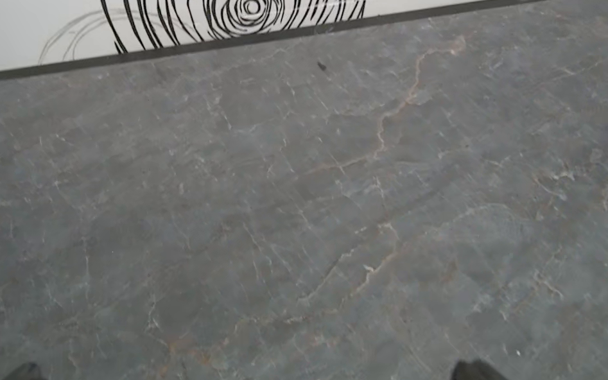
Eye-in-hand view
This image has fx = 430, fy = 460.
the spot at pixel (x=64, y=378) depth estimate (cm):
28.3
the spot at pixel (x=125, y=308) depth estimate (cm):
31.0
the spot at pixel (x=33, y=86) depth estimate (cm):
40.8
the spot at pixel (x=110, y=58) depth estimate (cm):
44.9
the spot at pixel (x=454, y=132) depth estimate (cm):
42.6
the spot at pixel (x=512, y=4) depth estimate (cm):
54.6
